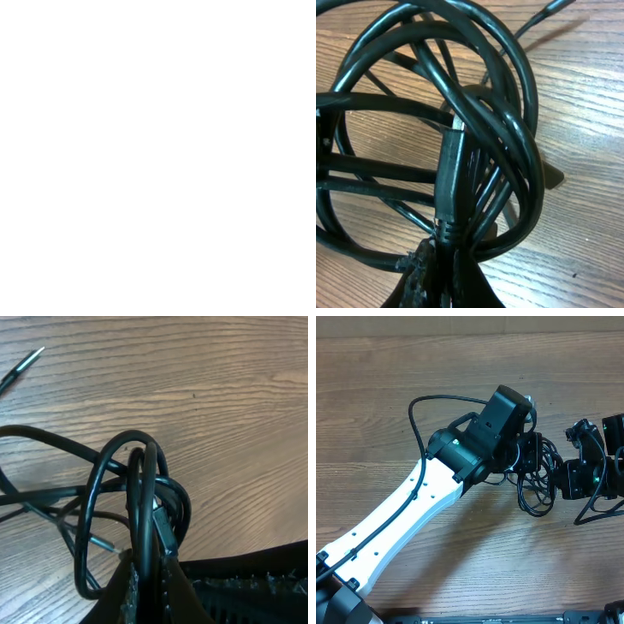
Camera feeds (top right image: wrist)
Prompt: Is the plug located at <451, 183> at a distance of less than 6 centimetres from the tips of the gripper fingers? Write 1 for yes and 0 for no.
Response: 1

